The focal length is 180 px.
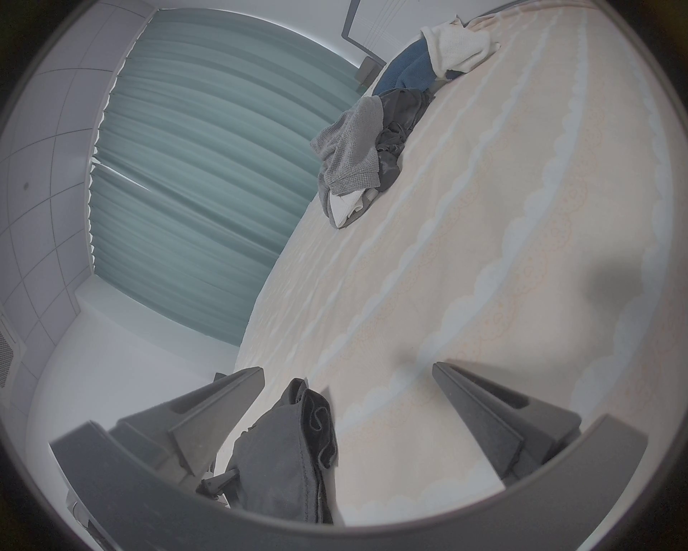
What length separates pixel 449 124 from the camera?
7.14 inches

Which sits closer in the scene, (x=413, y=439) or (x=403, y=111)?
(x=413, y=439)

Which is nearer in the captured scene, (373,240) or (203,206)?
(373,240)

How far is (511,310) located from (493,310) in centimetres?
1.0

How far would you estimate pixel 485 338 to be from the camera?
0.080m

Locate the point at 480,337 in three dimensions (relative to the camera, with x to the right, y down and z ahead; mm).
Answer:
(73, 33, 83)

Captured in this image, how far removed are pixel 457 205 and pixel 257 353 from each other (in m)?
0.640

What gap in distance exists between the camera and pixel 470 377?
0.065 m

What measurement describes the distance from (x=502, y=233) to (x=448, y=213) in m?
0.055

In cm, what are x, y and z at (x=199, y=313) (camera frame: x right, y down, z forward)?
(-181.7, 47.7, 195.5)

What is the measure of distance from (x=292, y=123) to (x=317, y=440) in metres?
1.663

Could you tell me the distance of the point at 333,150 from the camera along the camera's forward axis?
27.4 centimetres

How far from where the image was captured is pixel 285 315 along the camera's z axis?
1.431 feet

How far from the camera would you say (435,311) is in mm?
115

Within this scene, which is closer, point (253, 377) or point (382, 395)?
point (253, 377)

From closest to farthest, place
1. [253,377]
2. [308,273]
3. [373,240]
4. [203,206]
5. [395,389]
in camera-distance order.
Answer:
[253,377]
[395,389]
[373,240]
[308,273]
[203,206]

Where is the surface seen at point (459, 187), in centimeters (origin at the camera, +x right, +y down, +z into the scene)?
(10.1, -7.7, 13.6)

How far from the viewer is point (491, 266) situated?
0.092 metres

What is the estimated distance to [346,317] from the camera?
205 mm

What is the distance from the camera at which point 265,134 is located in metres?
1.129

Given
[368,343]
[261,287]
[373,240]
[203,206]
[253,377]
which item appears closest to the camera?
[253,377]

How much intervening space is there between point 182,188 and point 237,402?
6.399 ft

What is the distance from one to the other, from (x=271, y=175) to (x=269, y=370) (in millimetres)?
1449
